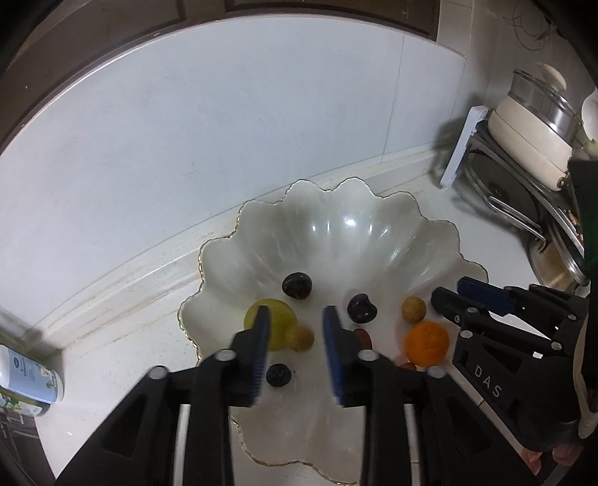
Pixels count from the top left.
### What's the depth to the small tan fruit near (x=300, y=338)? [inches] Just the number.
7.4

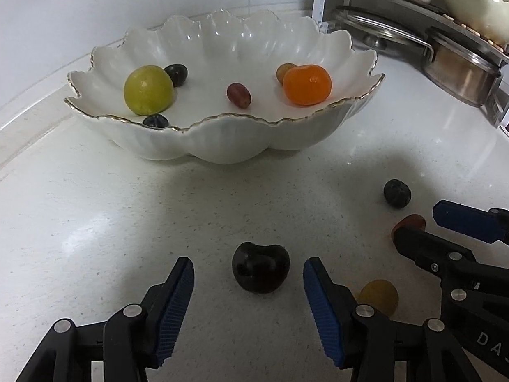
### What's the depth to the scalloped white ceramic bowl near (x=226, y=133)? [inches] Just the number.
4.7

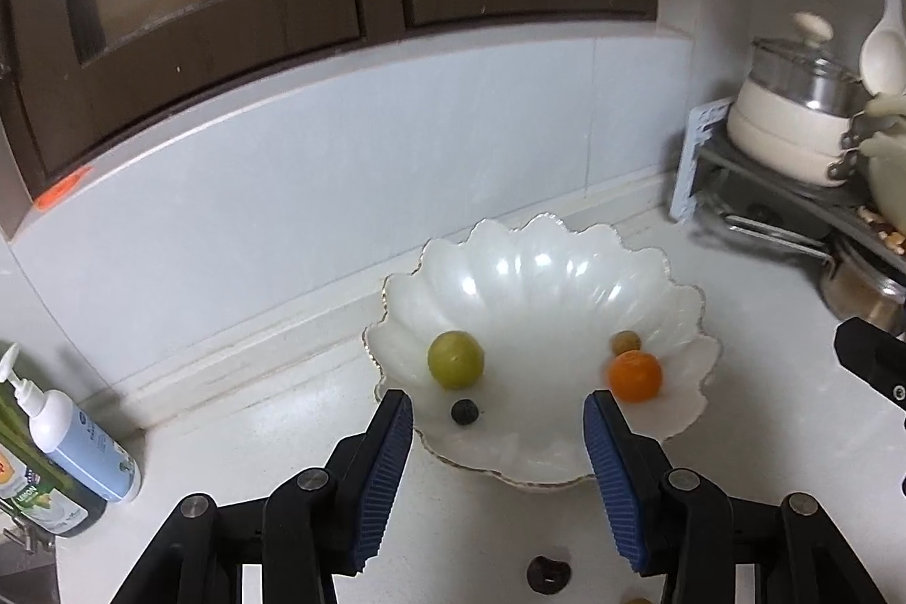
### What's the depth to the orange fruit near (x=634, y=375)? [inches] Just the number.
12.5

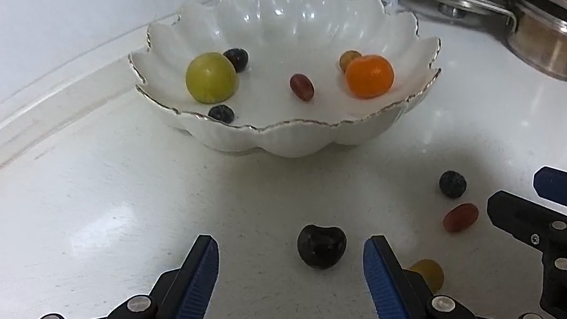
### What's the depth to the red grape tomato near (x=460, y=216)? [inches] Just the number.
8.0

